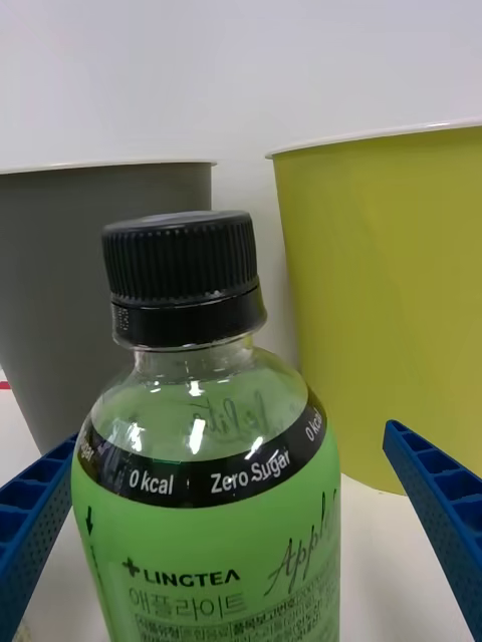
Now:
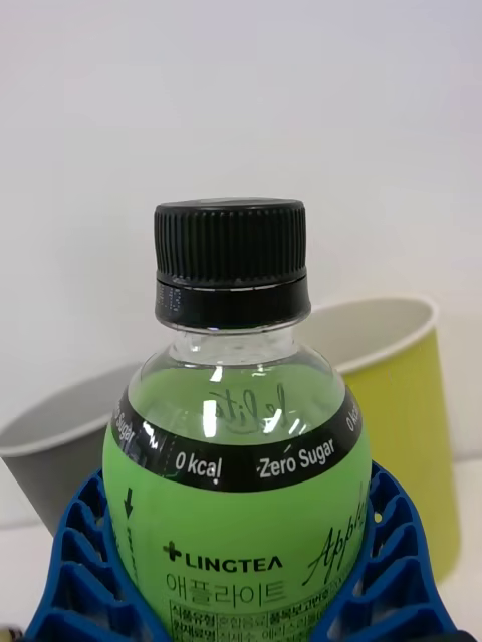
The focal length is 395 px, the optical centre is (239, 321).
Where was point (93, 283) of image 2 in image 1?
[107, 44]
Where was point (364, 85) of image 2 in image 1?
out of view
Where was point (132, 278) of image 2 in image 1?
[162, 48]
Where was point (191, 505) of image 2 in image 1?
moved
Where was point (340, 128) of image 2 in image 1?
out of view
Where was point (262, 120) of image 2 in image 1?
out of view
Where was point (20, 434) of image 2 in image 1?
out of view
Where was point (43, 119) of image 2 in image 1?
out of view
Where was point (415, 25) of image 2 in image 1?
out of view
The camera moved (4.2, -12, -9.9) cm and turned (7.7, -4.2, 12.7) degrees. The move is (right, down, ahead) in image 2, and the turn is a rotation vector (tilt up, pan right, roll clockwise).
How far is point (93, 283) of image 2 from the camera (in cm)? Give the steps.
In image 1: (107, 44)
Lens distortion: small
Corrected for the turn = (107, 44) rotated by (-7.7, 4.2, -12.7) degrees = (100, 150)
Shift in y = 150 - 283 = -133 px
Pixels from centre = 150 - 321 = -171 px
Depth = (focal length · move down - pixels from centre · move ahead) / shift = (395 · (-12) - (-171) · (-9.9)) / (-133) = (-4740 - 1692.9) / (-133) = -6432.9 / (-133) = 48.4 cm
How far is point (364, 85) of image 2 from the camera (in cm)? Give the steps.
In image 1: out of view, so can't triangulate
Estimated depth ≈ 36.7 cm
